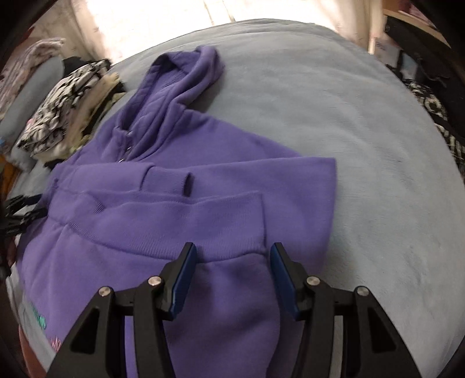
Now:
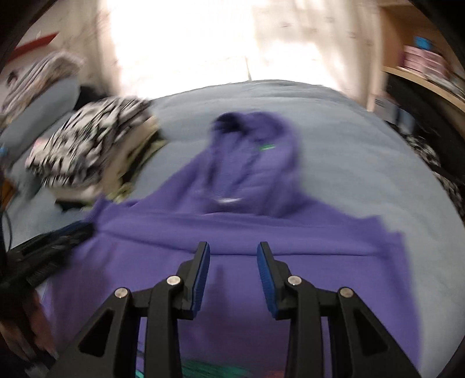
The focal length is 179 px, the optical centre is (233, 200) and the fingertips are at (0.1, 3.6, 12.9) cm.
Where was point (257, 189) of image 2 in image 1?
[146, 118]
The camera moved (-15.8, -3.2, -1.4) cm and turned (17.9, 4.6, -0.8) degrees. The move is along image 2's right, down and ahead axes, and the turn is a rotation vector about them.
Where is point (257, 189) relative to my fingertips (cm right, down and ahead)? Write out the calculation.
Match in image 1: (146, 118)
Lens distortion: too large to triangulate
Estimated depth ≈ 22.3 cm
Right of the camera = (x - centre x) × depth / focal length = (257 - 233) × 22.3 / 179 = 3.0 cm
Down from the camera = (y - centre y) × depth / focal length = (189 - 200) × 22.3 / 179 = -1.4 cm
From the fingertips = (right, down, depth) - fingertips = (3.0, -1.4, 22.3) - (0.1, 3.6, 12.9) = (2.9, -5.0, 9.4) cm
Would the fingertips close on that exact spot? no
